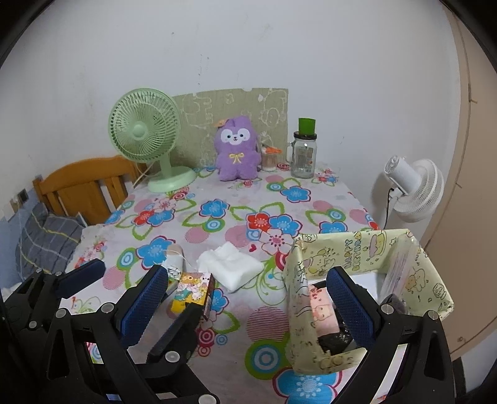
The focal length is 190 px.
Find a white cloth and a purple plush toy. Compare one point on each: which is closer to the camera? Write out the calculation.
White cloth: pixel (232, 267), depth ≈ 27.9 cm
Purple plush toy: pixel (235, 140), depth ≈ 55.3 cm
Comparison: 27.9 < 55.3
Closer to the camera: white cloth
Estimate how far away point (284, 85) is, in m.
0.536
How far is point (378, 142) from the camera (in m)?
0.629
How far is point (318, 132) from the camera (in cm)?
63.0
